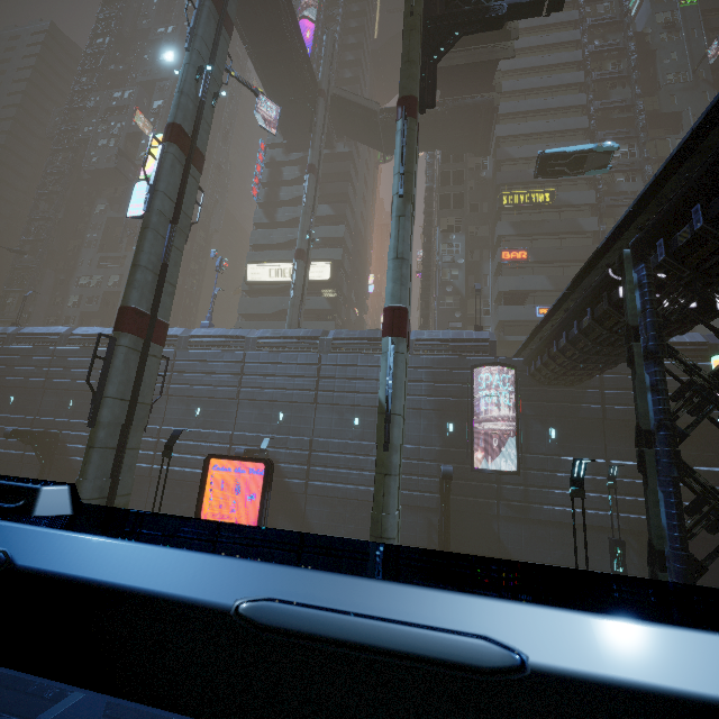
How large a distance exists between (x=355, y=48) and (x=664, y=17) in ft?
122

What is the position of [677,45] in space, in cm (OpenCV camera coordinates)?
(3591, -3540, 4053)

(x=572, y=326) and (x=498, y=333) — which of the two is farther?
(x=498, y=333)

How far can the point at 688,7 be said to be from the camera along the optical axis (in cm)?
4153

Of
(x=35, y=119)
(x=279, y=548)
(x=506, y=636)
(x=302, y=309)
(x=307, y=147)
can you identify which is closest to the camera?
(x=506, y=636)

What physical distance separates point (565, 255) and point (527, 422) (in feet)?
66.4

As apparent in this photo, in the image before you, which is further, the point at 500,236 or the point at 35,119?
the point at 35,119

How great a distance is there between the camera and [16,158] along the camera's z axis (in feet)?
214

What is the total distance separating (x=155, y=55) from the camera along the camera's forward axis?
204 ft

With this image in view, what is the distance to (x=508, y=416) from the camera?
890 inches

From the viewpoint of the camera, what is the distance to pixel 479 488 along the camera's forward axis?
71.2 feet

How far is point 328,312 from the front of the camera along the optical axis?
134 feet

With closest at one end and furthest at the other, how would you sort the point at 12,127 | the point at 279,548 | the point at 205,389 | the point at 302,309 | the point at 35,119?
the point at 279,548
the point at 205,389
the point at 302,309
the point at 12,127
the point at 35,119

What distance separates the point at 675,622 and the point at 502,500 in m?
23.5

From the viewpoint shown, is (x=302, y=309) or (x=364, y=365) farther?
(x=302, y=309)

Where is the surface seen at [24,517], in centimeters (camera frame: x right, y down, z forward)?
(-110, 52, 118)

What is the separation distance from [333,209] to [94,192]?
134 feet

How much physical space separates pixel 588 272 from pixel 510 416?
1202cm

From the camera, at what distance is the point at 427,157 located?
43.3m

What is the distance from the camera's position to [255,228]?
4959 cm

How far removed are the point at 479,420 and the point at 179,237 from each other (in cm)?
1963

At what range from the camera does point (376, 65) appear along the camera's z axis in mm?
55781

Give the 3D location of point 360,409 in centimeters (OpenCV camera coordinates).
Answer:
(4, 342, 2458)
